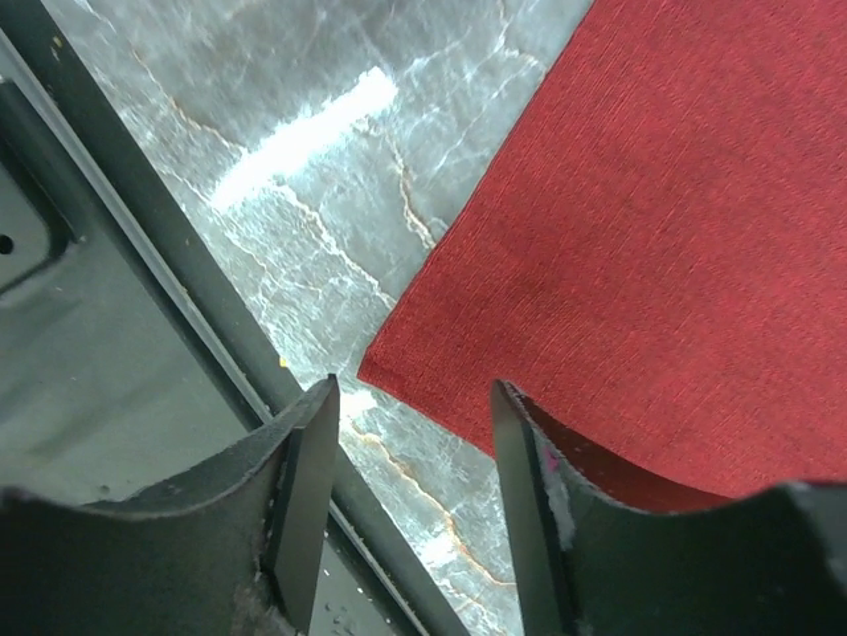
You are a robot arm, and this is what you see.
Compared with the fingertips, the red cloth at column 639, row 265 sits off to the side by 8 cm to the right.
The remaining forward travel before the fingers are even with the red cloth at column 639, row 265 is 5 cm.
